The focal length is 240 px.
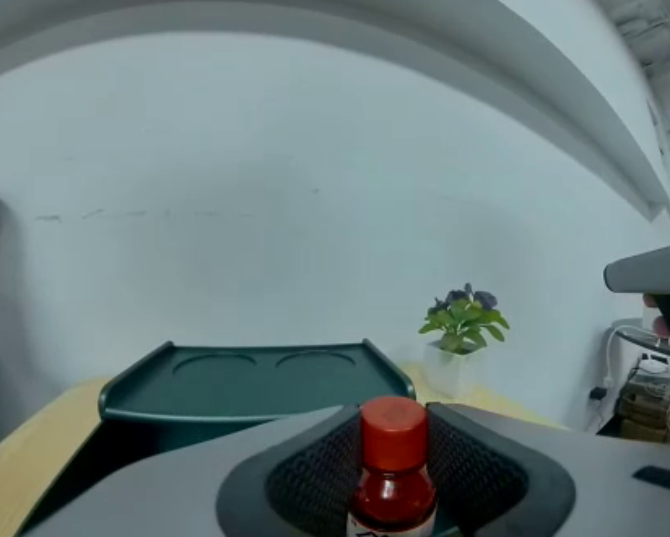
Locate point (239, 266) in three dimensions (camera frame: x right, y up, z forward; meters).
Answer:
(-0.137, 0.004, 0.356)

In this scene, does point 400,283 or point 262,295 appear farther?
point 400,283

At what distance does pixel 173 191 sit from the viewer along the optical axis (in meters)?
0.338

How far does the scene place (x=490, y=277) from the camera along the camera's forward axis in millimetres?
448

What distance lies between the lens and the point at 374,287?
0.396 metres

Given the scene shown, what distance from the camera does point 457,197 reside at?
43.1 cm

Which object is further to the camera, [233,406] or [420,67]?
[420,67]

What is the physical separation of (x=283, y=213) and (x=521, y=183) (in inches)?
21.55

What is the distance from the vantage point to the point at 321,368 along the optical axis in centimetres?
23.5

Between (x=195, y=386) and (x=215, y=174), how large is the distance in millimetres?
286

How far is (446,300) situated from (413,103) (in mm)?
383

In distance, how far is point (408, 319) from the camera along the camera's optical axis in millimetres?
408

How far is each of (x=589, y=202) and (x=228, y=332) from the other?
1.101 m

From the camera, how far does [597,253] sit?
1.881 feet

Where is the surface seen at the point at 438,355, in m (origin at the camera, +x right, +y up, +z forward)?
(0.131, -0.114, 0.286)

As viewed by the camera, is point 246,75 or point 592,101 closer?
point 246,75

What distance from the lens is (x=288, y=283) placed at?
0.370 metres

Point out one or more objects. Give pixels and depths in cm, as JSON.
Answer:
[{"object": "small bottle", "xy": [395, 492], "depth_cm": 8.1}]
